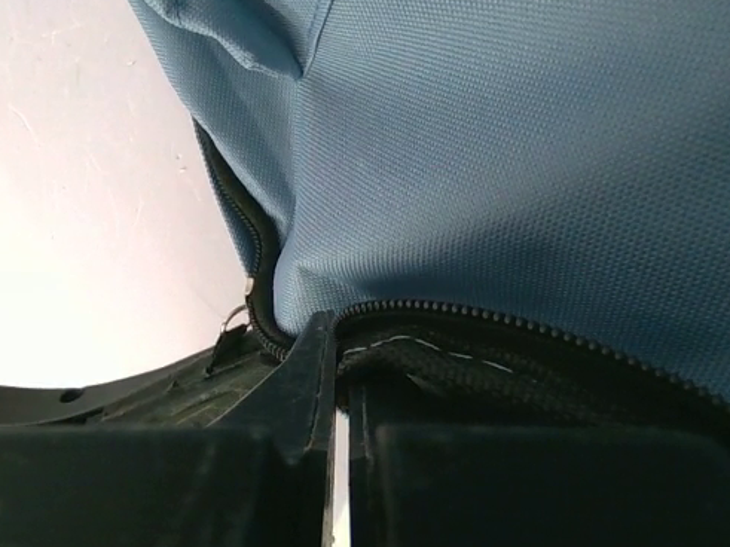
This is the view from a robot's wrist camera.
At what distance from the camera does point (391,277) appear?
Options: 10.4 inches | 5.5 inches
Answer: 5.5 inches
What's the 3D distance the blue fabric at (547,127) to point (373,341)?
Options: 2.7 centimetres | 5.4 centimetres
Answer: 5.4 centimetres
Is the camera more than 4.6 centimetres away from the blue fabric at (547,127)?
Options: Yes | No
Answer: Yes
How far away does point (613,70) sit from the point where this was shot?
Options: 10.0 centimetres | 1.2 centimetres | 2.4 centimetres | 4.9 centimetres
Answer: 10.0 centimetres
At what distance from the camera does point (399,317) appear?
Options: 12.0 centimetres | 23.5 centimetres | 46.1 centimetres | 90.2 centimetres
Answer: 12.0 centimetres
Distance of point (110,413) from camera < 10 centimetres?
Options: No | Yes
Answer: No
